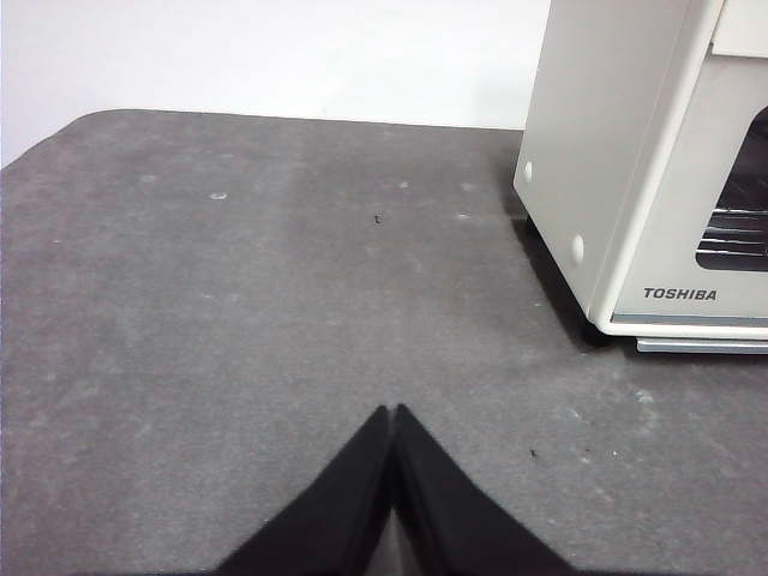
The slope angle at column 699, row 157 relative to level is 88°.
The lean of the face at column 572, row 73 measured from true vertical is 1°.
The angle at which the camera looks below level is 33°.
